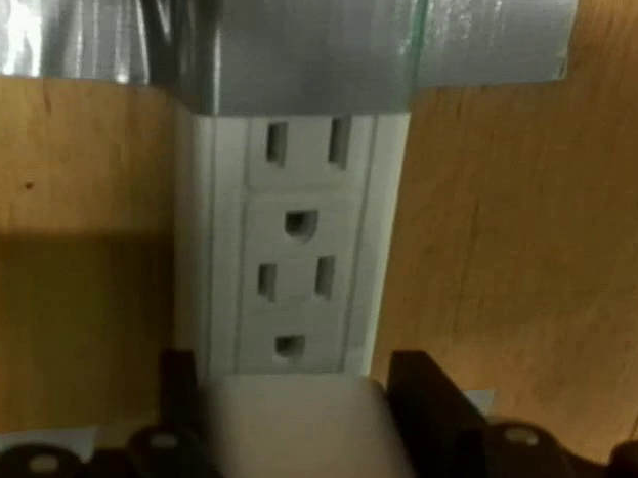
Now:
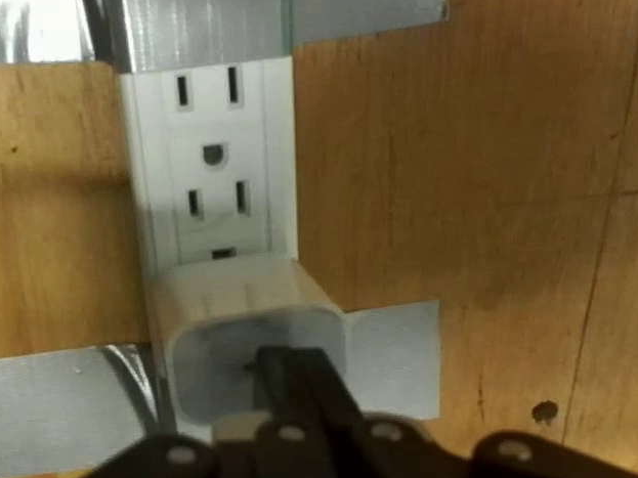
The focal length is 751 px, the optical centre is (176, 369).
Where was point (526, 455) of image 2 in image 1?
on the gripper
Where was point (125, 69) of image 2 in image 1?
[205, 108]
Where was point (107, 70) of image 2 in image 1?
[160, 97]
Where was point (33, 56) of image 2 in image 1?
[69, 71]
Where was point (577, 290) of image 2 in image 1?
[637, 384]
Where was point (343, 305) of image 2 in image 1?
hidden
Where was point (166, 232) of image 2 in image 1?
[226, 312]
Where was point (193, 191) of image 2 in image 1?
[265, 265]
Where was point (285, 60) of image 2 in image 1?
[402, 117]
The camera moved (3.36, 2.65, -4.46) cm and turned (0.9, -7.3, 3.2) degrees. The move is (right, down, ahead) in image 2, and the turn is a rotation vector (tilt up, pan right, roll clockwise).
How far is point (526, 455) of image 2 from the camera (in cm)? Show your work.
Match in image 1: it moves with the camera, so can't triangulate
Depth by eye: about 11.8 cm
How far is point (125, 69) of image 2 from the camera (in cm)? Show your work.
Match in image 1: (205, 108)
Lens distortion: small
Without the rotation = (205, 108) rotated by (-0.9, 7.3, -3.2) degrees = (287, 114)
Parallax in x = 287 - 125 = 162 px
Pixels from centre = 287 - 176 = 111 px
Depth = (focal length * move right - pixels from centre * move ahead) / parallax = (751 * 3.36 - 111 * (-4.46)) / 162 = (2523.36 - (-495.06)) / 162 = 3018.42 / 162 = 18.6 cm
